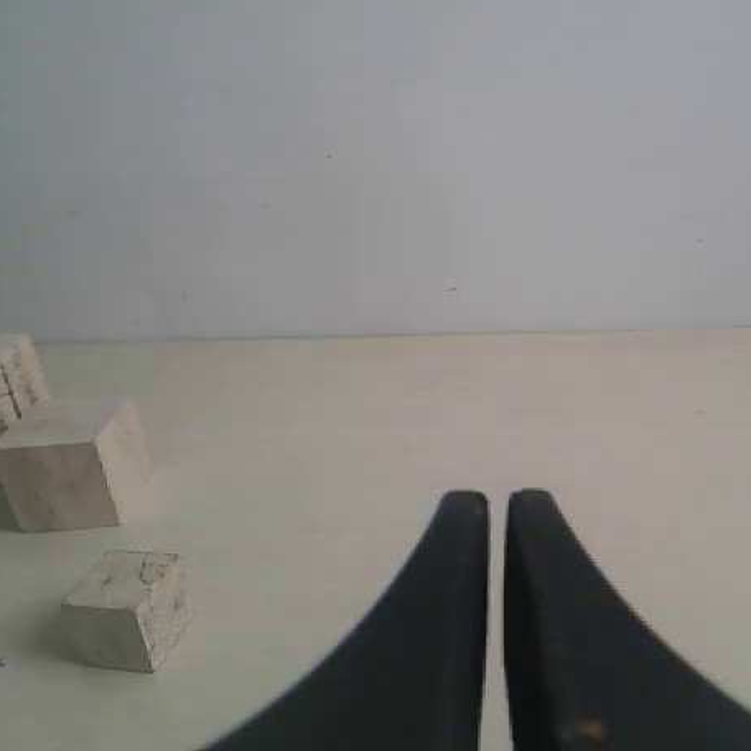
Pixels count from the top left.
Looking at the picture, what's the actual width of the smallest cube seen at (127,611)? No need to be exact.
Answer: 6 centimetres
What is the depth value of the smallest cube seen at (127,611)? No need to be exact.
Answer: 37 centimetres
